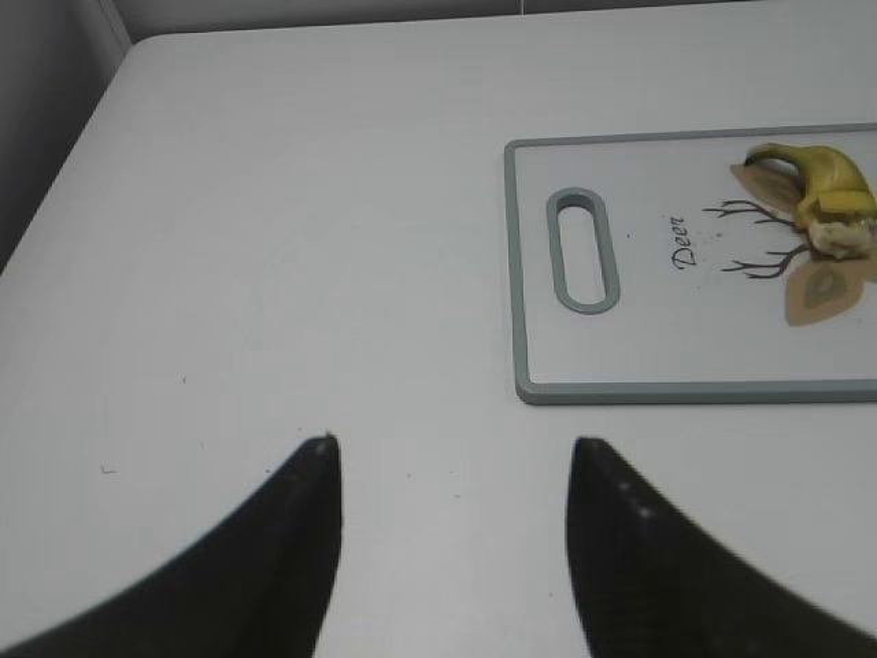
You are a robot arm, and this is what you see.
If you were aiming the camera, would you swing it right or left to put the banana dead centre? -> right
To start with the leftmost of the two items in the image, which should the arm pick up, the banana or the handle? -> the handle
